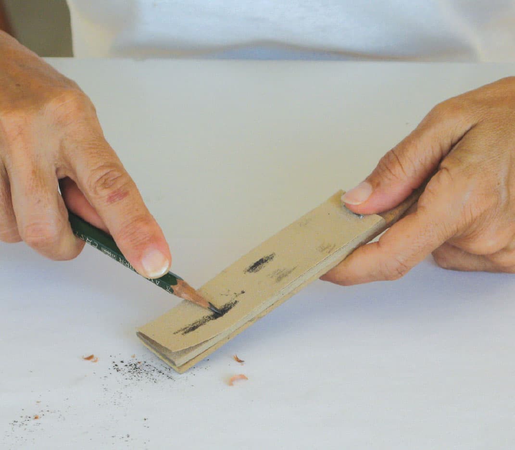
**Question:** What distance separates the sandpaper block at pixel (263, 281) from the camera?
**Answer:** 38.1 cm

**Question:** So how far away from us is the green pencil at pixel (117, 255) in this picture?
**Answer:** 38.6 cm

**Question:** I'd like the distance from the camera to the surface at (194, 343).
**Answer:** 36.1 cm

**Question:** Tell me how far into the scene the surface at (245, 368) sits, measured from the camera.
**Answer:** 36.9 cm

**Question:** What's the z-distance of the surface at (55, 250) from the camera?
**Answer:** 40.2 cm

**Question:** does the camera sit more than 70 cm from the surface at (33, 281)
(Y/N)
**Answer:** N

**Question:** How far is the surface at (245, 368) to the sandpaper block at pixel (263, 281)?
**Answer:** 3.7 cm

